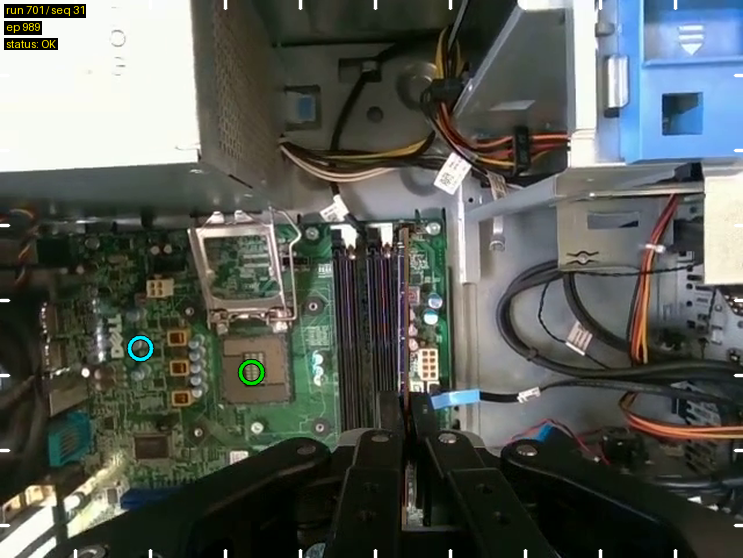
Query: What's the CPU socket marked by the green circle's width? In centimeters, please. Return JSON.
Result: {"answer_cm": 3.9}
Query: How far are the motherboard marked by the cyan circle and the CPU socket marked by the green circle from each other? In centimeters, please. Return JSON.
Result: {"answer_cm": 6.7}
